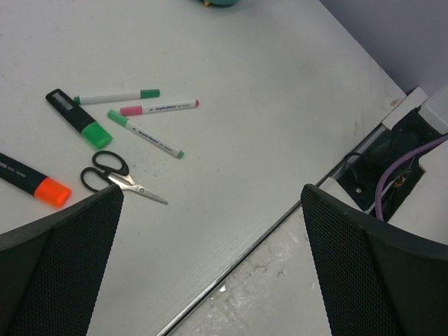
Ranked by vertical place in the image, with rank 1 nearest the top edge, which of the black-handled scissors or the pink cap at [136, 110] has the higher-numbered rank? Answer in JSON.

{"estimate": "the black-handled scissors"}

From the wrist camera's view, which side of the black-handled scissors faces toward the gripper: right or left? Answer in JSON.

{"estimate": "right"}

If you convert top-origin pixel y to y-up coordinates using y' = height - y, which has the larger y', the pink cap at [136, 110] or the black-handled scissors? Answer in JSON.

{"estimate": "the pink cap"}

Relative to the black-handled scissors, is the camera's pointing error a rightward one? Answer in JSON.

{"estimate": "yes"}

